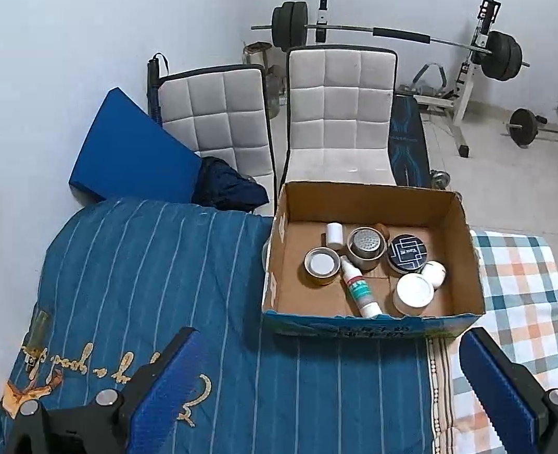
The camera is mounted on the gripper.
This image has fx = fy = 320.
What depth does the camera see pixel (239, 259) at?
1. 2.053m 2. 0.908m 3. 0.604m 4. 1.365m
3
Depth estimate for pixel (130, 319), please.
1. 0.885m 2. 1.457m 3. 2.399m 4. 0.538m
4
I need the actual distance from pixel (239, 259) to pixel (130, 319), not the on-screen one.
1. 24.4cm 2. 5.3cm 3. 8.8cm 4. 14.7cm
1
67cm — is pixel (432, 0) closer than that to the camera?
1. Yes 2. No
2
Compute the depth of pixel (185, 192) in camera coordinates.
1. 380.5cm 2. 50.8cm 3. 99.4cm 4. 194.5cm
3
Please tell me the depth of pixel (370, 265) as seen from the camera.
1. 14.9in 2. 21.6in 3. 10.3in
2
